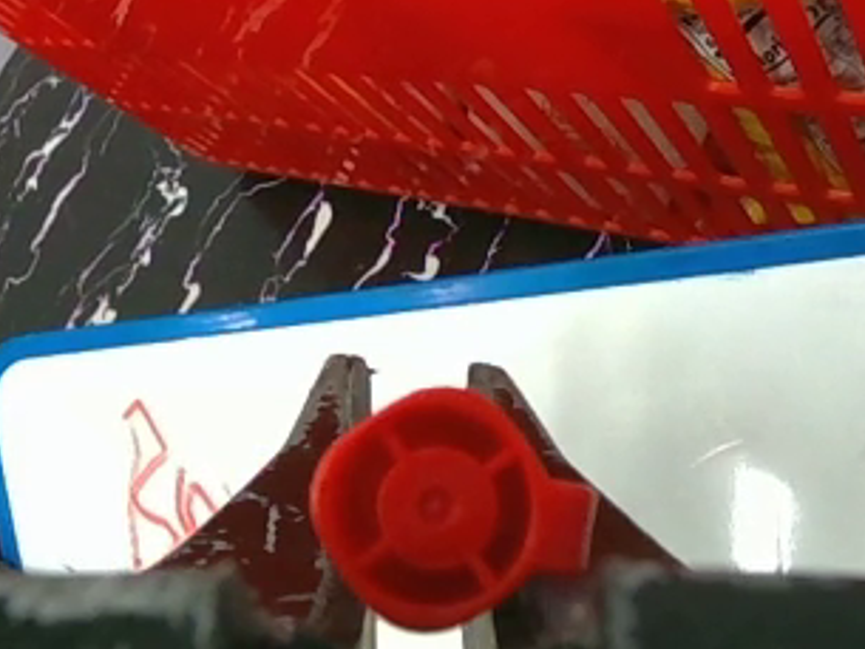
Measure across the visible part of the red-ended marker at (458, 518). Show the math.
Physical span ≈ 1.5 cm
Endpoints: (406, 400), (497, 605)
Apparent span = √((497 - 406)² + (605 - 400)²) = 224 px
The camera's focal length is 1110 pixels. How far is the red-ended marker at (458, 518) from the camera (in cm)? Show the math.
Distance = focal length × physical span / apparent span = 1110 × 1.5 / 224 = 7.4 cm
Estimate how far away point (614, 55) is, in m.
0.253
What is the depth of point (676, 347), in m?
0.195
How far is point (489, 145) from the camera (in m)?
0.342
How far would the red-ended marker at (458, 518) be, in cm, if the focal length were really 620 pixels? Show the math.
Distance = focal length × physical span / apparent span = 620 × 1.5 / 224 = 4.2 cm
